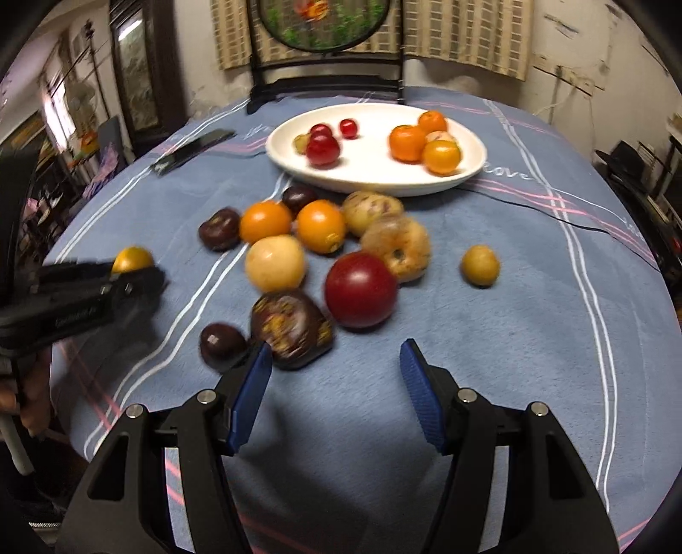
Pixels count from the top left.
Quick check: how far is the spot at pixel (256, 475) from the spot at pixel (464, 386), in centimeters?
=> 11.8 cm
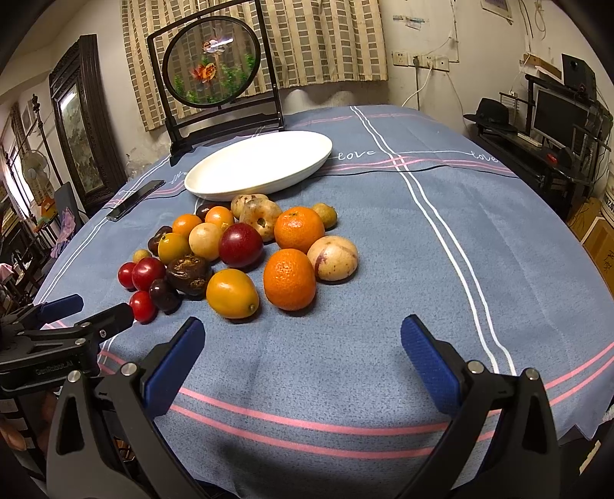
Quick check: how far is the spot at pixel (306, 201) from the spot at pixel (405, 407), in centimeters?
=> 24.2 cm
